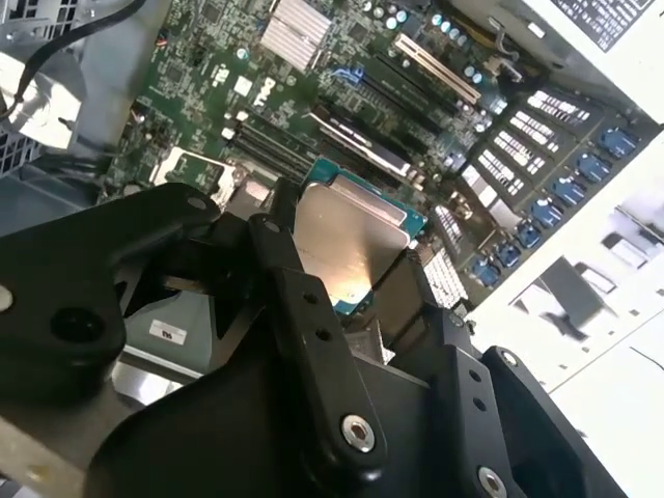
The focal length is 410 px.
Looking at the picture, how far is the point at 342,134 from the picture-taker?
0.306 metres

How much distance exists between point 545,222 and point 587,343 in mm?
381

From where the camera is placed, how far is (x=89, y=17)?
1.091ft

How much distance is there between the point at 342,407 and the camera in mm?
64

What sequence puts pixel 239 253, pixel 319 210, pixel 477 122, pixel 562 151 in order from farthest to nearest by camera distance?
pixel 477 122 → pixel 562 151 → pixel 319 210 → pixel 239 253

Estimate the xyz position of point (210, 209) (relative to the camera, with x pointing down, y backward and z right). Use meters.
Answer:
(-0.010, -0.107, -0.032)

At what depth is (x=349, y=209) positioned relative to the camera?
0.136 m

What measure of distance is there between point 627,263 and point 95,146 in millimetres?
594

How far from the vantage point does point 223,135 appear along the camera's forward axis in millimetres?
356

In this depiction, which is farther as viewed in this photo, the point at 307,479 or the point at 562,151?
the point at 562,151

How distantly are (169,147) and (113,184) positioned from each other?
0.085 m

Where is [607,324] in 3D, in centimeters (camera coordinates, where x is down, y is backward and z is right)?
(6.5, -35.0, 23.8)

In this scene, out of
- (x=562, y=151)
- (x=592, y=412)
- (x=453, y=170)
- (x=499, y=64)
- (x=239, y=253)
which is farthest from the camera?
(x=592, y=412)

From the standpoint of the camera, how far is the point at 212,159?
1.267 feet

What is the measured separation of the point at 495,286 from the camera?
296mm

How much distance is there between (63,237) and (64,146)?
0.275 m

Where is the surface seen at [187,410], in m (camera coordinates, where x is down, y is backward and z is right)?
(0.025, -0.062, -0.022)

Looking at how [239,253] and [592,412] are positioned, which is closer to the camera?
[239,253]

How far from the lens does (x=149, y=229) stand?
3.45 inches

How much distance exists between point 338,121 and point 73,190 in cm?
29.3

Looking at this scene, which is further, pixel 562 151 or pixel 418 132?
pixel 418 132

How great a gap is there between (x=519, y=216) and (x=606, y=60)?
0.382 feet

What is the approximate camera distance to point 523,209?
29.9cm
